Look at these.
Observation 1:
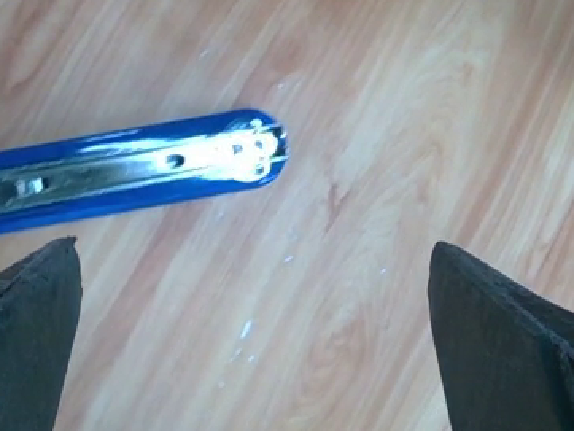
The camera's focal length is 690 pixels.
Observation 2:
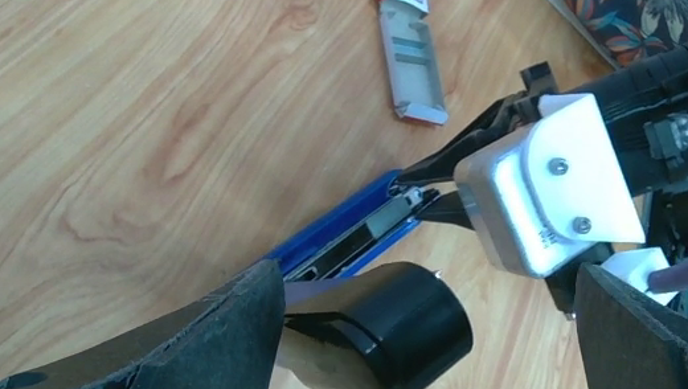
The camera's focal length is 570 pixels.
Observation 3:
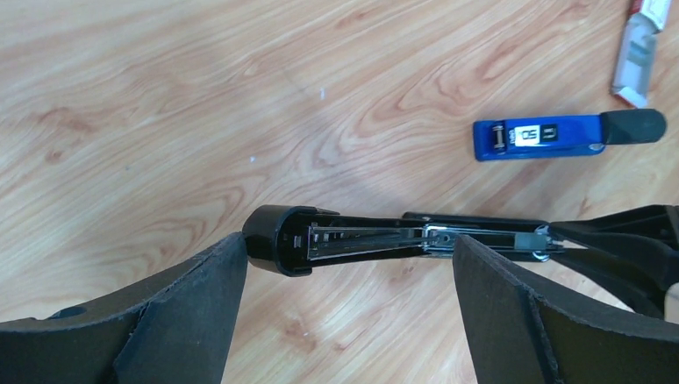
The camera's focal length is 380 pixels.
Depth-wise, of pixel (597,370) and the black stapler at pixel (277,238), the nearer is pixel (597,370).
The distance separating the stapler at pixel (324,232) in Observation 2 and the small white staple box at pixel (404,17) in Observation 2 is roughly 6.9 inches.
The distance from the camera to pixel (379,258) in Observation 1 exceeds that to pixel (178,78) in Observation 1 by 1.9 inches.
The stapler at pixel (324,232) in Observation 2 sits 11.7 inches from the camera.
